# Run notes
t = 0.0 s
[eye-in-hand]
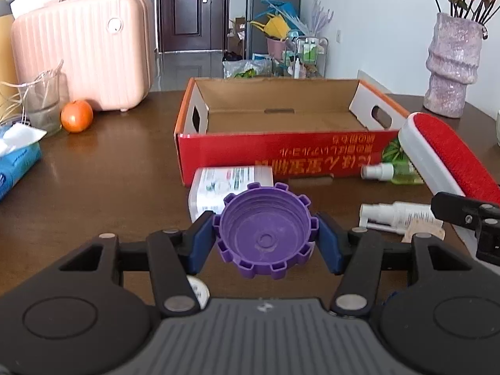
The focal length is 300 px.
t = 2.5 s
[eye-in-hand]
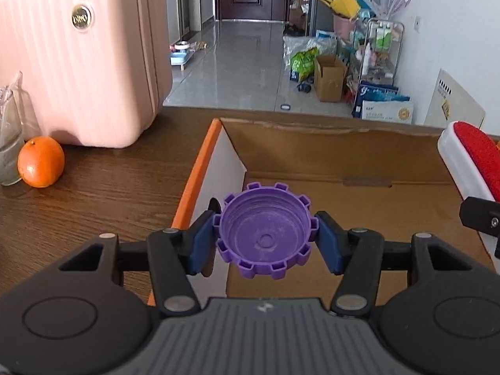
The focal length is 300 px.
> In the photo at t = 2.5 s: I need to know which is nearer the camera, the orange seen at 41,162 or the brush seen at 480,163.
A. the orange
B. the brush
B
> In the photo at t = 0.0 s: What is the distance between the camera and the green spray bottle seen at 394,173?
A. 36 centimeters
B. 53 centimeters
A
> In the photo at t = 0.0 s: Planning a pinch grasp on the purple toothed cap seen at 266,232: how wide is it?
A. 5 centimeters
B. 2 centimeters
A
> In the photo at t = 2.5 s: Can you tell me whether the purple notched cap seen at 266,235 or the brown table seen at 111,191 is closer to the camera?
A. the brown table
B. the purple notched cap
B
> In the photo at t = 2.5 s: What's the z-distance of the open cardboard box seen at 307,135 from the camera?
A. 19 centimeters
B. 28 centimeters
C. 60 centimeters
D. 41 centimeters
B
